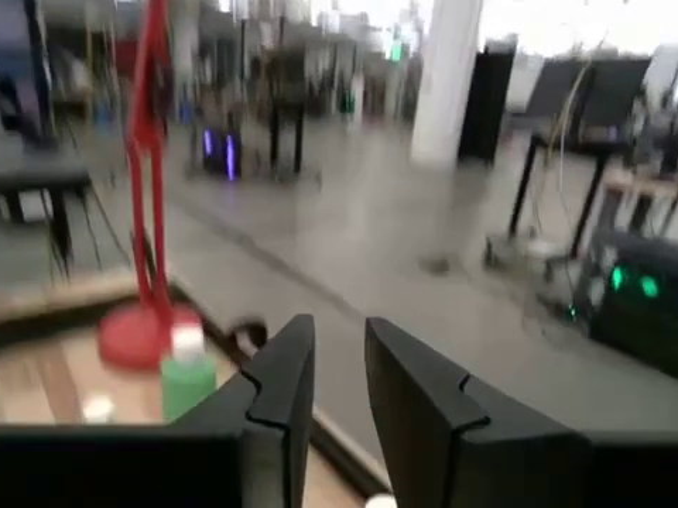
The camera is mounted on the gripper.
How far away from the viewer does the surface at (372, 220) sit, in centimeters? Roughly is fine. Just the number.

426

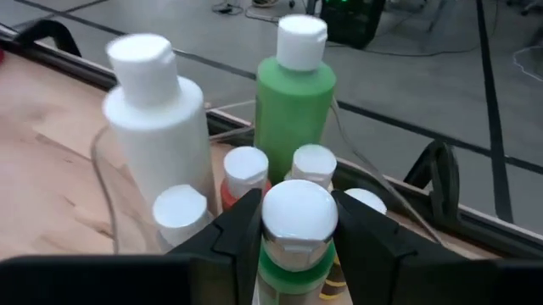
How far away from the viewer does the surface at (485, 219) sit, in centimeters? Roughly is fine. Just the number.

25

